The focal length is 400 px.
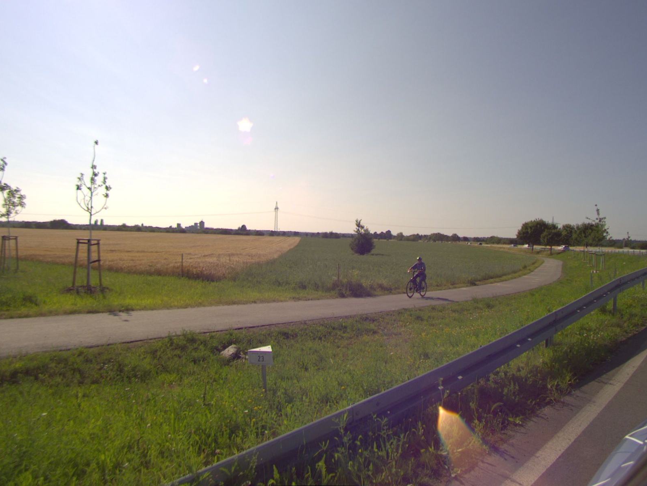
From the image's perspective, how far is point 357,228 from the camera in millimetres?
76882

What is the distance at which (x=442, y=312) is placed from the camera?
12.8 m

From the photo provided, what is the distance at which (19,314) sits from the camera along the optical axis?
8924mm

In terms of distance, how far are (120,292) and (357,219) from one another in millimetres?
64408

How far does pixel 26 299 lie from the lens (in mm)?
10139

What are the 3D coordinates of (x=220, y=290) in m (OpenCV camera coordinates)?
(-3.86, 1.70, 15.04)

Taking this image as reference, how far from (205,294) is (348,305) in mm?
4739

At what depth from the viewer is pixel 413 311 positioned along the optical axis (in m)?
12.1

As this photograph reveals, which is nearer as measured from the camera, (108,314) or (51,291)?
(108,314)

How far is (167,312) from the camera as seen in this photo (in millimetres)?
10034

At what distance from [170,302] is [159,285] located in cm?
434

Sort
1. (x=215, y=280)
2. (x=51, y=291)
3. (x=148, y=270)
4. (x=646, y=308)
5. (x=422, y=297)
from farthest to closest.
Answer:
1. (x=148, y=270)
2. (x=215, y=280)
3. (x=422, y=297)
4. (x=51, y=291)
5. (x=646, y=308)

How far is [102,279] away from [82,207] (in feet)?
14.8

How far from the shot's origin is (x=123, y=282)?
15.8 metres

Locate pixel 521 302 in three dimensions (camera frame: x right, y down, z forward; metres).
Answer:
(7.83, 2.26, 16.08)

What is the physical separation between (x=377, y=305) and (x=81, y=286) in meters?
10.3

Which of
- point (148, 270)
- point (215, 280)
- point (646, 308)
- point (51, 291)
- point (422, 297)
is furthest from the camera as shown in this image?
point (148, 270)

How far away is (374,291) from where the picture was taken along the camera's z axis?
57.4 ft

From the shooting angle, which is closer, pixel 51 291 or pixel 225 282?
pixel 51 291

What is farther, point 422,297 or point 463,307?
point 422,297

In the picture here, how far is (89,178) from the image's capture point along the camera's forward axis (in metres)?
13.4

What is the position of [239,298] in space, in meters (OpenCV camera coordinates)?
(-2.74, 1.74, 13.07)

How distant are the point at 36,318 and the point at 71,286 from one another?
5299 millimetres
